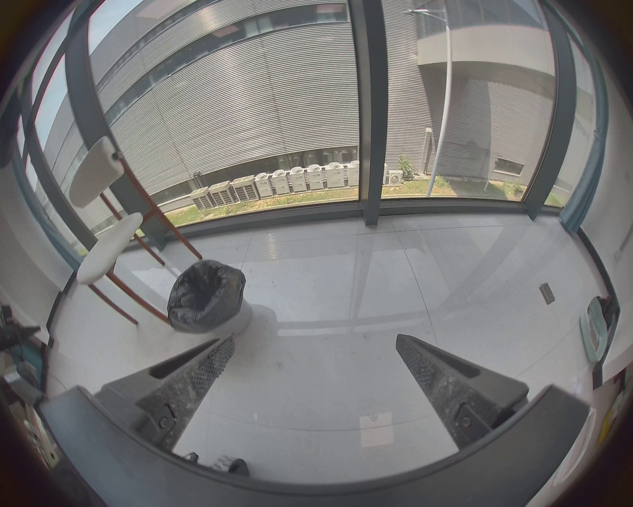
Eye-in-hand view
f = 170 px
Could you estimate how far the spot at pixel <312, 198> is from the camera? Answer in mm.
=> 902
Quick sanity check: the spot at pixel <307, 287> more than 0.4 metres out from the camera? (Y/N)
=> Y
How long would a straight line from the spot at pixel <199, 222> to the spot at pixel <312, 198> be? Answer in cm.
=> 77.3
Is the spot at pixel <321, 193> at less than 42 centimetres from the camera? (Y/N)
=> N
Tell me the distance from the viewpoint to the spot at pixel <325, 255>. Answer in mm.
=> 766
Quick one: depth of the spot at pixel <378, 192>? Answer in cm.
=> 73.1
